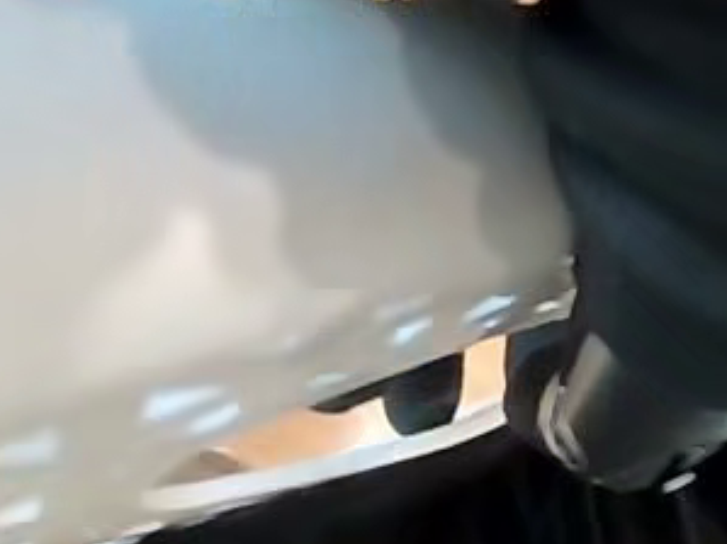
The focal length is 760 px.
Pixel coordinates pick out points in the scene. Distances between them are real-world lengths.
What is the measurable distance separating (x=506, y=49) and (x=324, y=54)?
18mm

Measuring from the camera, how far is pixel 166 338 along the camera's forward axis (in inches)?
2.48

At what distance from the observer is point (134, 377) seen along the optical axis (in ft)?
0.211

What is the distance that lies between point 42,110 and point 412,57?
3.0cm

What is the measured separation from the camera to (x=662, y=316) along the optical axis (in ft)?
0.226

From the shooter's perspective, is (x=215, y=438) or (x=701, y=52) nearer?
(x=701, y=52)

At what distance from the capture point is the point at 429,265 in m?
0.071

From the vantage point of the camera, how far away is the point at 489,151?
70 millimetres

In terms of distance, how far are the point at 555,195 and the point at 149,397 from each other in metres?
0.043

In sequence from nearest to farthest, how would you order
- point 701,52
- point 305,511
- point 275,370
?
1. point 701,52
2. point 275,370
3. point 305,511

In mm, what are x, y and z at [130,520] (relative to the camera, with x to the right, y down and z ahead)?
(-36, 39, 120)

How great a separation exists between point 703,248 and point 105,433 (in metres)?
0.057

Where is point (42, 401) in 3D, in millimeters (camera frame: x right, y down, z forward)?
(-26, 11, 62)

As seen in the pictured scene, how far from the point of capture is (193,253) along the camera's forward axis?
61 mm

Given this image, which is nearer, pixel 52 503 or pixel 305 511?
pixel 52 503

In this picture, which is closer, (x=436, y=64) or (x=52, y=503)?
(x=436, y=64)

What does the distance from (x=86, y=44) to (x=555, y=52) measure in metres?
0.035

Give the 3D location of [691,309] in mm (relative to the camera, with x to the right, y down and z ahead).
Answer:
(29, 3, 66)

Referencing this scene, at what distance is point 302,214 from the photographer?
0.210ft

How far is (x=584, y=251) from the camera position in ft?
0.239

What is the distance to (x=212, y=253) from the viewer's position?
6.2 cm

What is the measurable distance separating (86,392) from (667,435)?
0.207 feet

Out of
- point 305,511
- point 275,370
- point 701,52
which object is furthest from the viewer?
point 305,511
